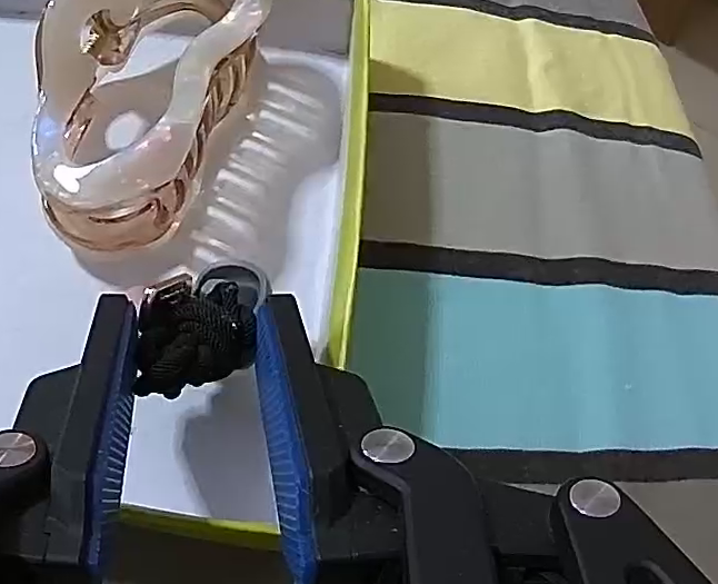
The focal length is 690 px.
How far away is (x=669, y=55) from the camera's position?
1016 millimetres

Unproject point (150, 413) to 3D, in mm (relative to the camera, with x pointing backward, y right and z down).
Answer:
(-140, -43, 27)

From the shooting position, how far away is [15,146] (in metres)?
0.164

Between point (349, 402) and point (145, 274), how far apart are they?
78 millimetres

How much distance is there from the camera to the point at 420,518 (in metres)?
0.075

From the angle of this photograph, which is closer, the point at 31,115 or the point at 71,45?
the point at 71,45

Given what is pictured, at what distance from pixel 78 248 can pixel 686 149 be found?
0.609 feet

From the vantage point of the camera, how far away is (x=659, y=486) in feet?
0.494

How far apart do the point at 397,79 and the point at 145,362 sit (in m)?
0.122

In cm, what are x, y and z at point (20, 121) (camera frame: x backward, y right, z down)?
(-16.7, -9.2, -4.5)

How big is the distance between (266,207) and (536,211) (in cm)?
7.3

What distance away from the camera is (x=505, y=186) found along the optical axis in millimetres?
185

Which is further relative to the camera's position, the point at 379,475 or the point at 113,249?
the point at 113,249

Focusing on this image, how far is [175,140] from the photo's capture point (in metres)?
0.133

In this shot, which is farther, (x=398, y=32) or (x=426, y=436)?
(x=398, y=32)

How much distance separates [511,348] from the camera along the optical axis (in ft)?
0.533

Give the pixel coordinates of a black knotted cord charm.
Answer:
(189, 346)

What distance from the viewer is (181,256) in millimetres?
158
